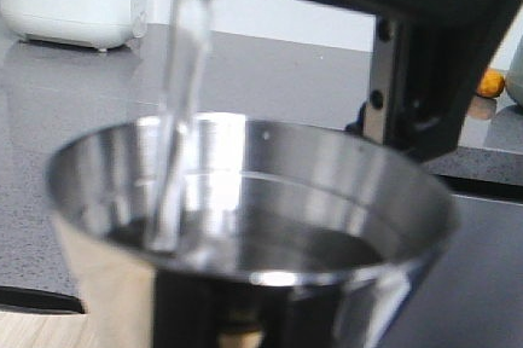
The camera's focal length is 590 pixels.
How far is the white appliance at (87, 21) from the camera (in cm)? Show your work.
True size ≈ 21.1 cm
Endpoints: (6, 21), (145, 21)
Apparent size = 145 - 6 = 139 px
Distance from the camera = focal length · true size / apparent size = 590 · 21.1 / 139 = 89.6 cm
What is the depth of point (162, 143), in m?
0.127
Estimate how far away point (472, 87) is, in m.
0.128
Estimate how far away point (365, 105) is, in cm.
13.9
